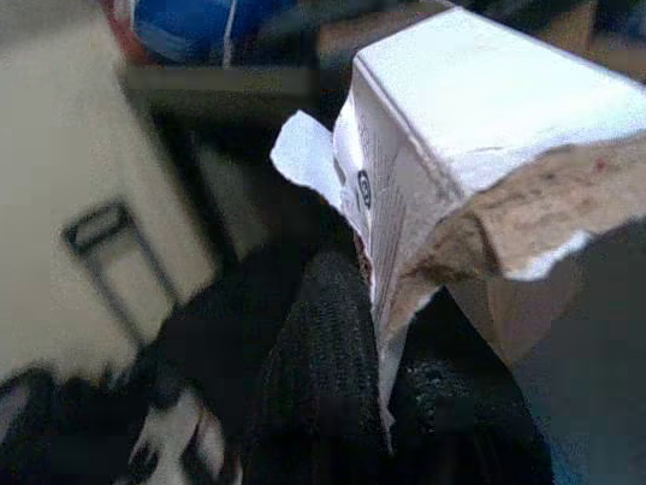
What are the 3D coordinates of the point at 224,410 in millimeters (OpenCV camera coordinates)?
(-159, 271, 798)

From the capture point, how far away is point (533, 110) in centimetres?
6.5

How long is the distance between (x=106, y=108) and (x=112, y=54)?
108 mm

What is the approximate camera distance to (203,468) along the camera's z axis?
0.929 m

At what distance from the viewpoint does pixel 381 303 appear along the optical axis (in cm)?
7.0

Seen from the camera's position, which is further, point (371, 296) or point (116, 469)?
point (116, 469)

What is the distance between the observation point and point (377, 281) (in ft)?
0.252

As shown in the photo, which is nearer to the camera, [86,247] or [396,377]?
[396,377]

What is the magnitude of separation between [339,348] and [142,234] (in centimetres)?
110.6

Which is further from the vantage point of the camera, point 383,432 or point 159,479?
point 159,479

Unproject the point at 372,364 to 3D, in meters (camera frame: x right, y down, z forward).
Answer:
(0.006, 0.016, 0.065)

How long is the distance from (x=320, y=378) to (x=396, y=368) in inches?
0.41

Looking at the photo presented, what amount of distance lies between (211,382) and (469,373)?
0.833 m

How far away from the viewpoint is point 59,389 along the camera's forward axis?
91.2 centimetres

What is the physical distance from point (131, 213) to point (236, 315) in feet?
1.150

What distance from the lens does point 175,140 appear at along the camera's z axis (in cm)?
99.4

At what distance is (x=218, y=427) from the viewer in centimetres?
98.2

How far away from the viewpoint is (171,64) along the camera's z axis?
0.825 meters

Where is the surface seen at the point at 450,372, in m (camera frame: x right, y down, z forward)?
(0.016, 0.017, 0.063)

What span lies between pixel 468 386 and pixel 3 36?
106.8 centimetres

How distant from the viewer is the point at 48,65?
0.905m
